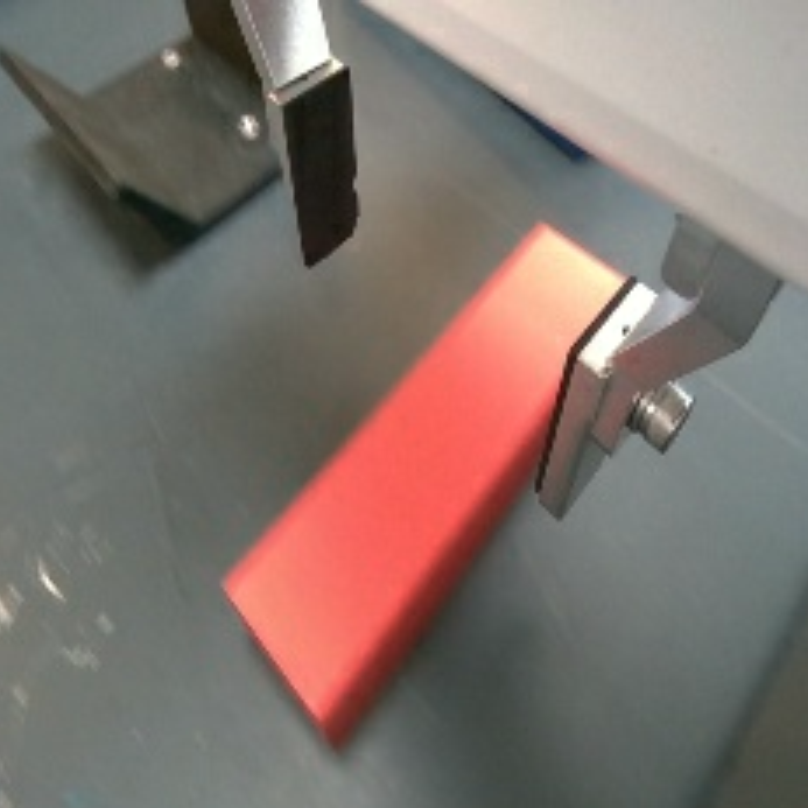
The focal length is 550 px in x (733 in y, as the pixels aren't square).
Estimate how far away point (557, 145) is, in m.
0.271
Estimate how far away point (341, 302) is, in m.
0.229
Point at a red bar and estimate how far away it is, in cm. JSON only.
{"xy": [351, 575], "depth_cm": 14.8}
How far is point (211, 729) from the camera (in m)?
0.157
